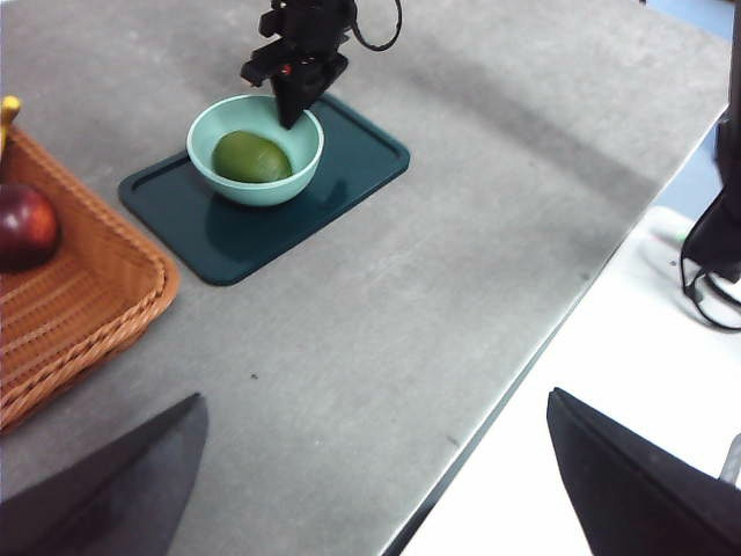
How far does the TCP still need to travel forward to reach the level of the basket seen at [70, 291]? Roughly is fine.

Approximately 29 centimetres.

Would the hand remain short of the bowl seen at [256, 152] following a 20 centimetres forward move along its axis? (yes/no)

Yes.

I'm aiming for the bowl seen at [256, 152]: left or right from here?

Left.

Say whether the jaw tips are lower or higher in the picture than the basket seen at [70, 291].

Lower.

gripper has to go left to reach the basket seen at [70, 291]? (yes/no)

Yes.

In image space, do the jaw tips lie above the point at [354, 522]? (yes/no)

Yes.

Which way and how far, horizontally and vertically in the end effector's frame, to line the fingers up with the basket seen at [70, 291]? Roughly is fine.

Left: 25 centimetres, then down: 9 centimetres.

